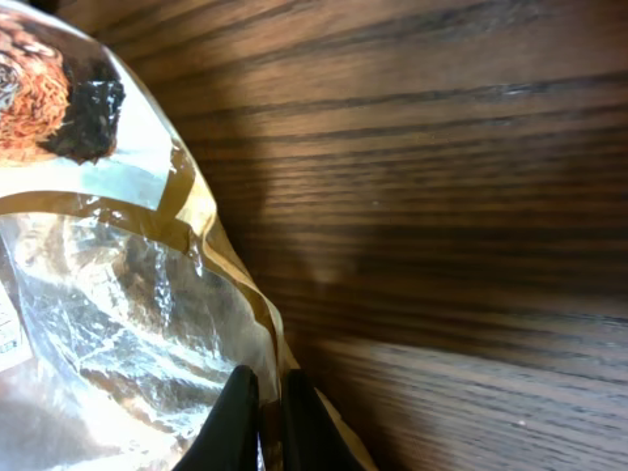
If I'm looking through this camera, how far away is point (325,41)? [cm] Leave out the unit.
7.2
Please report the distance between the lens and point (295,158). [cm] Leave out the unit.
8.6
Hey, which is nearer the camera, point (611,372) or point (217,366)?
point (611,372)
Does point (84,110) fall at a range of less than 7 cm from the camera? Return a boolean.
False
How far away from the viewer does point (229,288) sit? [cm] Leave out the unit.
10.0
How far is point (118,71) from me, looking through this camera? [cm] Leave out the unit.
9.5
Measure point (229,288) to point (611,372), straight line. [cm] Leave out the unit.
7.5
